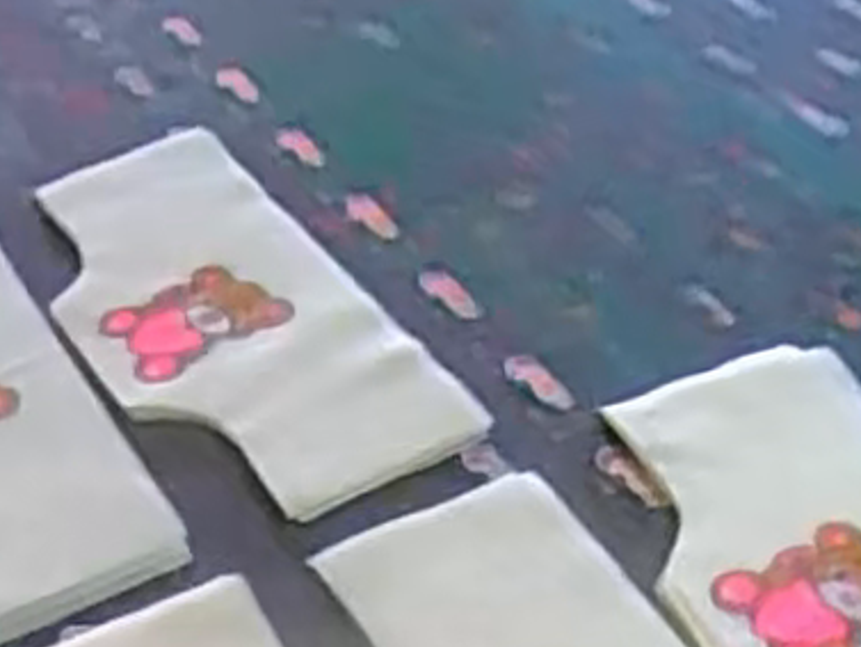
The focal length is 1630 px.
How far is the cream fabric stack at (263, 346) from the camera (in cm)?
81.4
